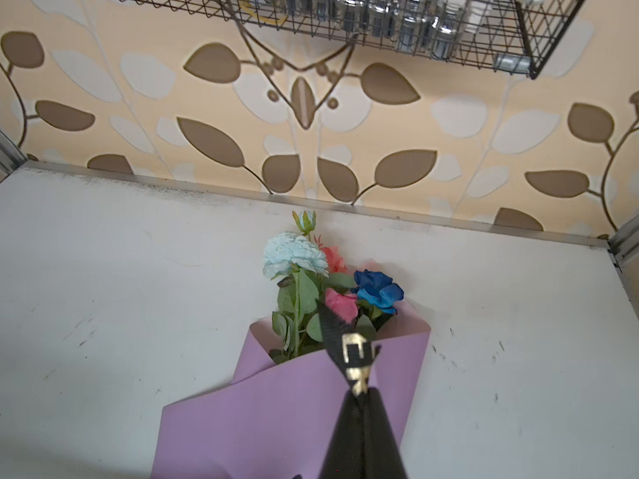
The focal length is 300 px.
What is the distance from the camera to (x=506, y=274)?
1.477 ft

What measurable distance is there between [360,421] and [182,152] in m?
0.59

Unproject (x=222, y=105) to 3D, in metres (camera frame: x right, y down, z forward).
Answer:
(-0.145, -0.195, 0.486)

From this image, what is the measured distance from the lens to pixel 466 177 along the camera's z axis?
0.47 metres

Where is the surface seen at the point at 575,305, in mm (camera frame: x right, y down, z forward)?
(401, 97, 412)

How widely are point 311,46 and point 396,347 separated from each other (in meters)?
0.37

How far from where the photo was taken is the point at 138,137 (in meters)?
0.58

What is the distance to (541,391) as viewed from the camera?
0.35 m

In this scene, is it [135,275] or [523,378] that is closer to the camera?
[523,378]

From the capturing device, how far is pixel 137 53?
0.46 meters

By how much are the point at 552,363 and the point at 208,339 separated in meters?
0.47

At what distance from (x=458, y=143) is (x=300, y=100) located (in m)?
0.25

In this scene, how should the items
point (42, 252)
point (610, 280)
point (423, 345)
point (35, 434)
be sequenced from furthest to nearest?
point (42, 252)
point (610, 280)
point (35, 434)
point (423, 345)

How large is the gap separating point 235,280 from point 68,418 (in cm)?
22.4

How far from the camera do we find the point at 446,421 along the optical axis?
344 millimetres

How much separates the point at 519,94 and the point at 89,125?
698 mm

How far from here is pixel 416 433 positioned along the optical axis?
342 millimetres

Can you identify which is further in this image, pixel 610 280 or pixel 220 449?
pixel 610 280

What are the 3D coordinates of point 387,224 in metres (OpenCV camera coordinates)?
(0.127, -0.025, 0.524)

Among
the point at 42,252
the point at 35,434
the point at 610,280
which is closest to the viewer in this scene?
the point at 35,434

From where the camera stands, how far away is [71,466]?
0.36 metres

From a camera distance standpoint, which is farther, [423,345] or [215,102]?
[215,102]

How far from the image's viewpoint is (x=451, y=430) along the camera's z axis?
33.9 centimetres
